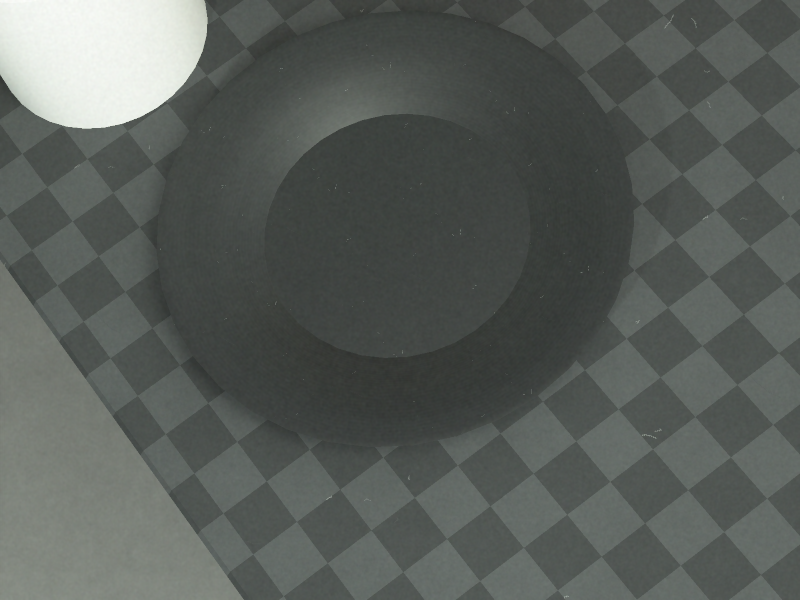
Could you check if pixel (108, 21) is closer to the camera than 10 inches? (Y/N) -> N
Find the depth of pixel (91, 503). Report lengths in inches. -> About 61.4 inches from the camera.
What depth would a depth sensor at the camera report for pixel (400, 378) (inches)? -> It's roughly 27.5 inches from the lens.
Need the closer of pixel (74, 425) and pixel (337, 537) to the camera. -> That would be pixel (337, 537).
